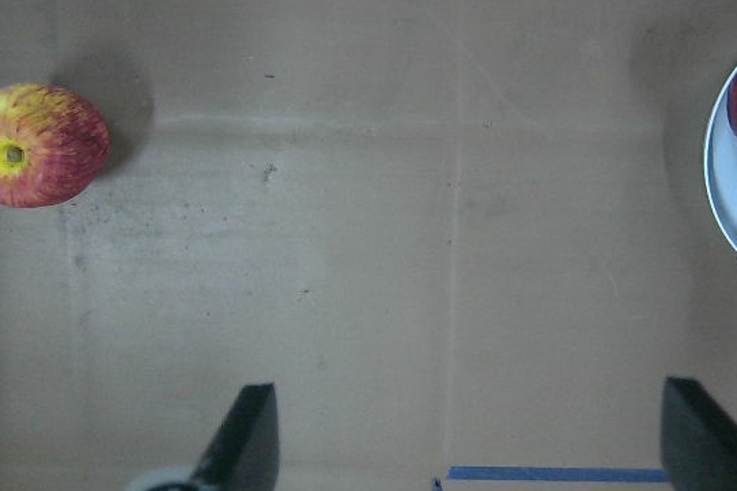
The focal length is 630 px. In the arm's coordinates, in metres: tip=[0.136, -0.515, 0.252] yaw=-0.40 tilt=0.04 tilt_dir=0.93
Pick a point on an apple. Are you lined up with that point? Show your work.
Apple: at (45, 140)
Spot straight below the gripper: (435, 227)
Offset right in the picture ≈ -0.211 m
Offset up in the picture ≈ 0.064 m
Picture right, in the arm's axes = (cos(yaw), sin(yaw)) = (cos(-0.40), sin(-0.40)) = (0.921, -0.389)
Picture up, in the arm's axes = (-sin(yaw), cos(yaw)) = (0.389, 0.921)
Move = offset right × picture right + offset up × picture up = -0.211 × (0.921, -0.389) + 0.064 × (0.389, 0.921) = (-0.169, 0.141) m
Target = tip + move = (0.136, -0.515) + (-0.169, 0.141) = (-0.033, -0.374) m
Distance to move = √((-0.169)² + 0.141²) = 0.220 m
Lined up (within 0.02 m)? 0.220 ≥ 0.02, so no
